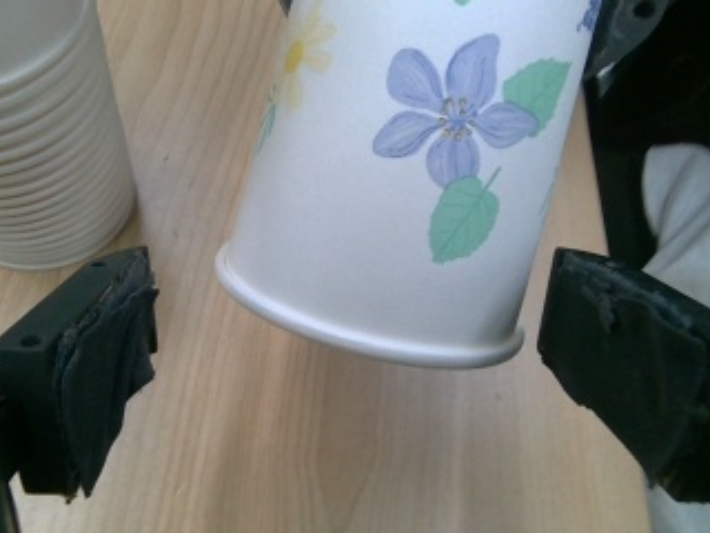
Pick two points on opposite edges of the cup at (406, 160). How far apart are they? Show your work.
Physical size ≈ 5.2 cm
Opposite edges: (264, 128), (549, 193)
Size in pixels = sqrt((549 - 264)^2 + (193 - 128)^2) = 292 px
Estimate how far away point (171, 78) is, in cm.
23.7
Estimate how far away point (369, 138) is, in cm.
7.7
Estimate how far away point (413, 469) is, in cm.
18.2
